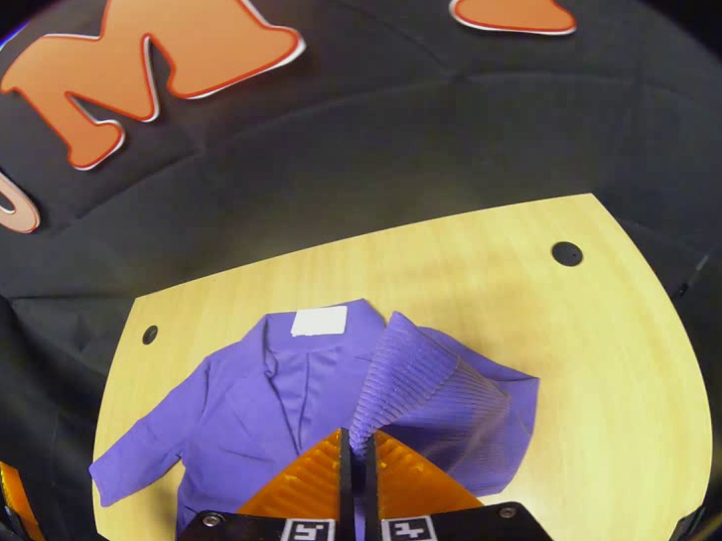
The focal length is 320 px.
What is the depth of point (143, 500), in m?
0.374
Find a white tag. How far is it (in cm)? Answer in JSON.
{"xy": [320, 322], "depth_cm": 49.3}
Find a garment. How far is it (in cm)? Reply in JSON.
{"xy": [267, 396], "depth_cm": 43.3}
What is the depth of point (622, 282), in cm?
37.4
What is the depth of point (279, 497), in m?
0.084
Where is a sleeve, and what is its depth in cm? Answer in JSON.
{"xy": [143, 453], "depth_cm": 43.6}
